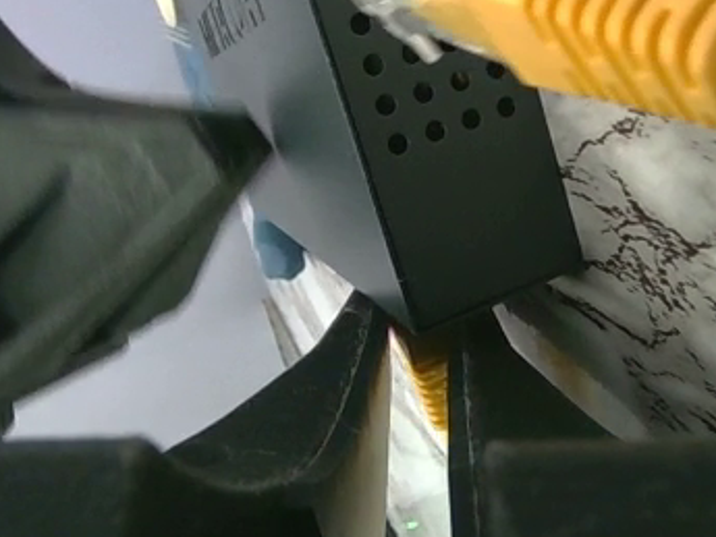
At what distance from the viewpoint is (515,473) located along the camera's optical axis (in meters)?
0.036

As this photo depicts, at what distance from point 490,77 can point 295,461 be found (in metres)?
0.051

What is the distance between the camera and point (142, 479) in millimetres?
41

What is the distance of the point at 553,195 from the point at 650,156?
0.072 ft

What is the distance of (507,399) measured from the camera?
9.0 cm

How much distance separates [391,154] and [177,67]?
569 millimetres

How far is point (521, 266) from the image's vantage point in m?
0.104

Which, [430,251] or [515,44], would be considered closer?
[515,44]

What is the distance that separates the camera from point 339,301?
33.2 cm

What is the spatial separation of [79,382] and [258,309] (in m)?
0.159

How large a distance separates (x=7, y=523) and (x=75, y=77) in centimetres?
63.0

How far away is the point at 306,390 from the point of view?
0.316ft

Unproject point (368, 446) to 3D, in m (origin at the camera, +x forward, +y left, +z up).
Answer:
(0.101, -0.002, -0.021)

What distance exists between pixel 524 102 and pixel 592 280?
0.086 ft

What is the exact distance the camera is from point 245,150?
0.515ft

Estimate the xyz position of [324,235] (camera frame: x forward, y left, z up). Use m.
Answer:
(0.138, 0.005, 0.006)

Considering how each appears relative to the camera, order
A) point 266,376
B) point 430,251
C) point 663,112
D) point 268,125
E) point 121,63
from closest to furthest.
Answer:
1. point 663,112
2. point 430,251
3. point 268,125
4. point 121,63
5. point 266,376

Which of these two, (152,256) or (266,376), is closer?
(152,256)

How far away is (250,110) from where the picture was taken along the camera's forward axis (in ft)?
0.537

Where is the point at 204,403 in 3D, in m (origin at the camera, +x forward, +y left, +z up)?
(0.781, 0.138, -0.121)

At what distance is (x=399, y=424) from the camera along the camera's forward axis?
0.303 meters

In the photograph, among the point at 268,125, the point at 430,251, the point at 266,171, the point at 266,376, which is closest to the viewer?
the point at 430,251

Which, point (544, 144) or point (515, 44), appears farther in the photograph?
point (544, 144)
